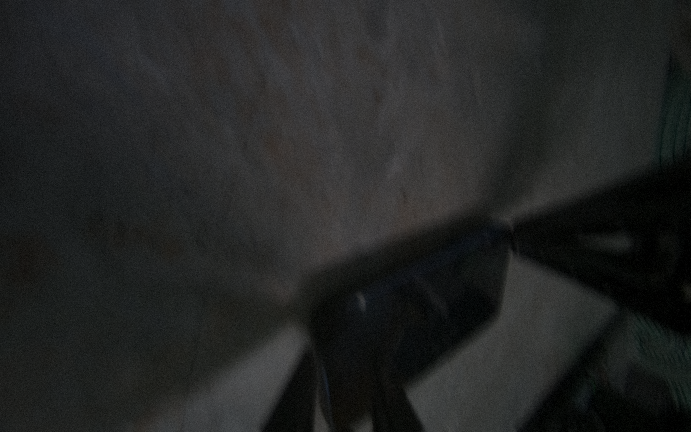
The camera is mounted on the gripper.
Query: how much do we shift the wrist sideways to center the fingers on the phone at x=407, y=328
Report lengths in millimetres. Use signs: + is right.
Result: 37
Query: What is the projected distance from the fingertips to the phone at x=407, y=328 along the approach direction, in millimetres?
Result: 29
